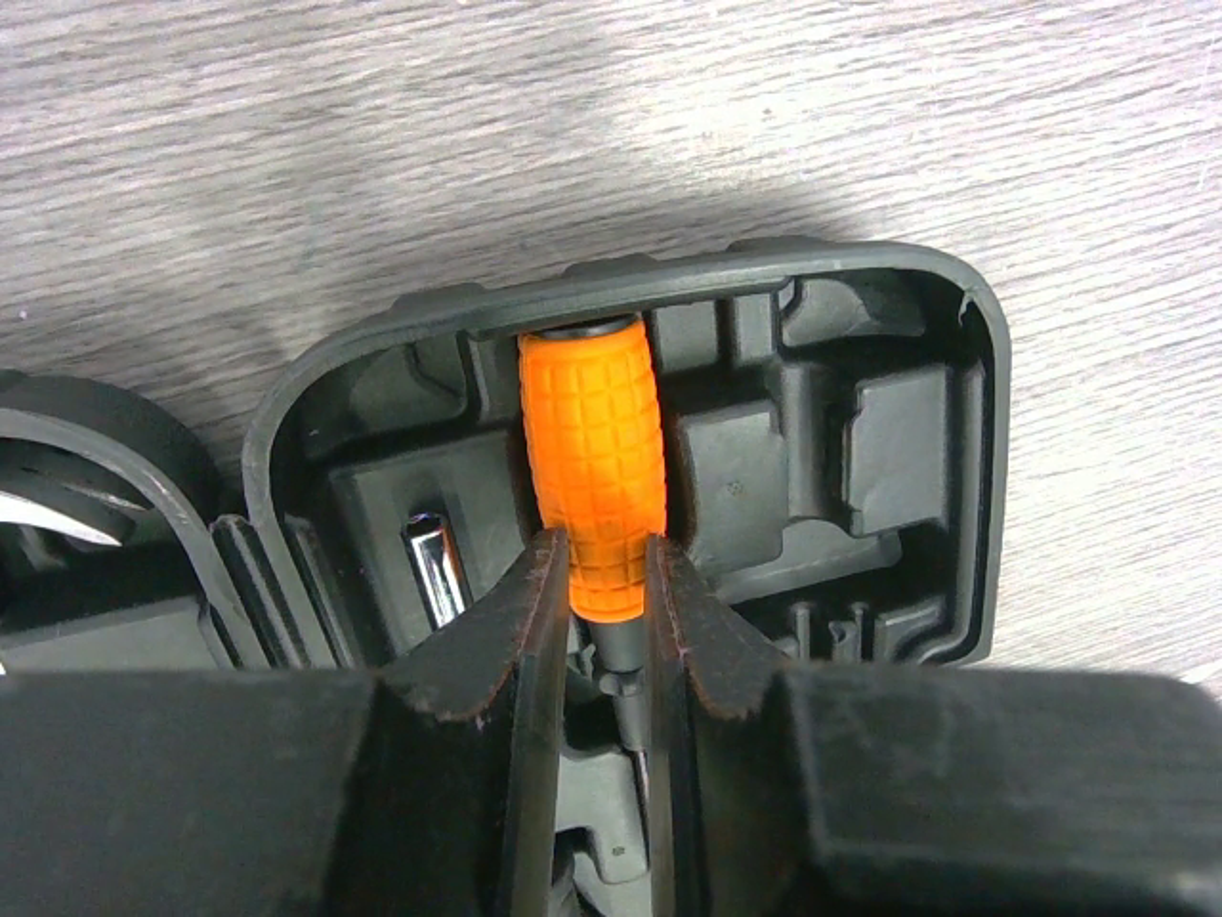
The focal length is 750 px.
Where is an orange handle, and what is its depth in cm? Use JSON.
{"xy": [592, 411], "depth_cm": 13.6}
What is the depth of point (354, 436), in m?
0.146
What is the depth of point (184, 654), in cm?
14.8
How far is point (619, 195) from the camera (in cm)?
14.7
